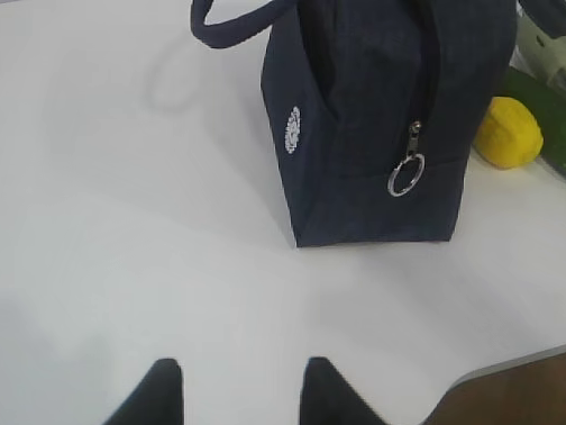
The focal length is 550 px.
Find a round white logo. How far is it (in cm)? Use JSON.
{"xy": [293, 123], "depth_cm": 41.0}
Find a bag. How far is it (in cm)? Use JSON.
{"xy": [379, 87], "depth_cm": 30.8}
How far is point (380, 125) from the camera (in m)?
0.325
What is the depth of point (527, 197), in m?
0.458
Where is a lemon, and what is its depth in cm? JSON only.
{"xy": [508, 141], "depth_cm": 45.9}
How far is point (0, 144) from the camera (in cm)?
50.3
